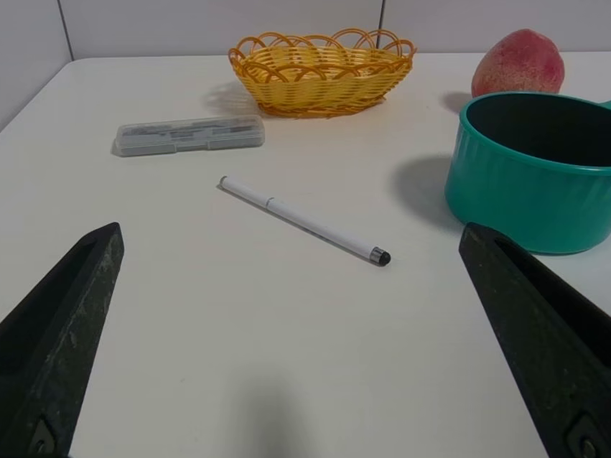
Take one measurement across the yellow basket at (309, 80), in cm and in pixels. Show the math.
Physical size: about 16.3 cm
Edge pixels: (238, 77), (411, 68)
Apparent size = sqrt((411 - 238)^2 + (77 - 68)^2) = 173 px
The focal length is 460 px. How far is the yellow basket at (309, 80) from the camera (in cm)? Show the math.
Depth = focal length * physical size / apparent size = 460 * 16.3 / 173 = 43.3 cm
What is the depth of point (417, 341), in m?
0.236
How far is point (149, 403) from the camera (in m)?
0.212
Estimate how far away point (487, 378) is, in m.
0.218
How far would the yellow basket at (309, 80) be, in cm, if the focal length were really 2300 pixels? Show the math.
Depth = focal length * physical size / apparent size = 2300 * 16.3 / 173 = 216.7 cm
